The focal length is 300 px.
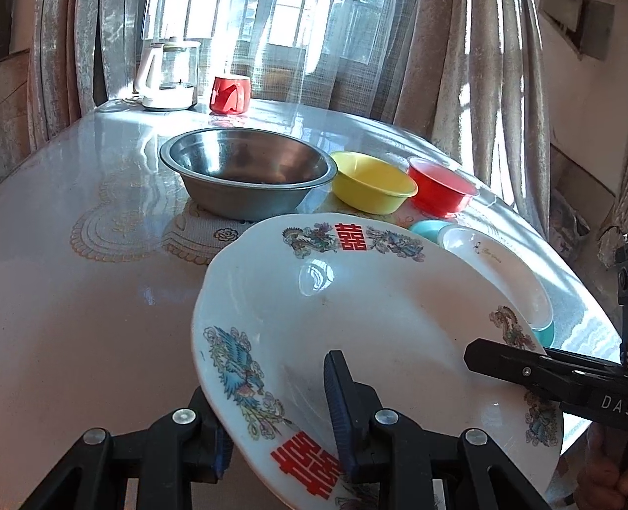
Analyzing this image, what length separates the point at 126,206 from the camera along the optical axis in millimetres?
255

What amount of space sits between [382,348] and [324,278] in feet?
0.167

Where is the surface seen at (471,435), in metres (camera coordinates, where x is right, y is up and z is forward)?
(0.046, -0.049, 0.065)

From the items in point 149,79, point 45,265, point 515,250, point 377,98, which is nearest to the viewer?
point 45,265

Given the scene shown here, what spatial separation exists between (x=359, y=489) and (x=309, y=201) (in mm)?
295

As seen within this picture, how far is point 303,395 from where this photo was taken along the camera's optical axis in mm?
117

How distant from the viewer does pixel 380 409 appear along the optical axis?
0.262ft

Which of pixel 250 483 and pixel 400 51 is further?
pixel 400 51

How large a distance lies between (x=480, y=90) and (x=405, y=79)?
290mm

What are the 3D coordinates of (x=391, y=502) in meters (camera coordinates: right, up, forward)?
(0.018, -0.052, 0.047)

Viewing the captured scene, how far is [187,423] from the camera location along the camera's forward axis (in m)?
0.069

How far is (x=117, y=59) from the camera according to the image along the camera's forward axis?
0.713 metres

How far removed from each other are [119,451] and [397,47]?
4.417ft

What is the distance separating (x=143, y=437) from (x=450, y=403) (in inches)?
5.67

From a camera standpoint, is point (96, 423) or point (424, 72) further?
point (424, 72)

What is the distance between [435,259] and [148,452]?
0.194 metres

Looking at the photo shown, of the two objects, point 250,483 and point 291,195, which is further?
point 291,195

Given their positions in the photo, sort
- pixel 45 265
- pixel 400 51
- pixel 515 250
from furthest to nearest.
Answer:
pixel 400 51 > pixel 515 250 > pixel 45 265

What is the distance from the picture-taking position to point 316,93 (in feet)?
3.523

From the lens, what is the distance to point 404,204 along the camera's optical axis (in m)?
0.401

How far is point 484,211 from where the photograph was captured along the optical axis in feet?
1.626

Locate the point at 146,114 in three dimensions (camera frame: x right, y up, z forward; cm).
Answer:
(-35.0, 31.2, 53.1)

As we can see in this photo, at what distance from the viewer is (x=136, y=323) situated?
0.530 feet
